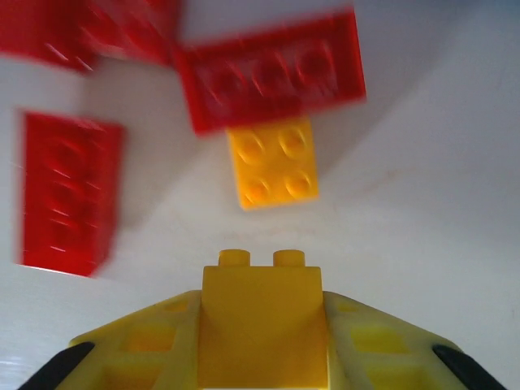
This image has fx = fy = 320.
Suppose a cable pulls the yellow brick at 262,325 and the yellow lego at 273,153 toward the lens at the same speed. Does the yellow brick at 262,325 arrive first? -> yes
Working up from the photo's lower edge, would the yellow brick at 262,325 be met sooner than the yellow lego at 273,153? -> yes
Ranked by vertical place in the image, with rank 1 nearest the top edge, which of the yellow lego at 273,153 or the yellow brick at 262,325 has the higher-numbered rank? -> the yellow brick
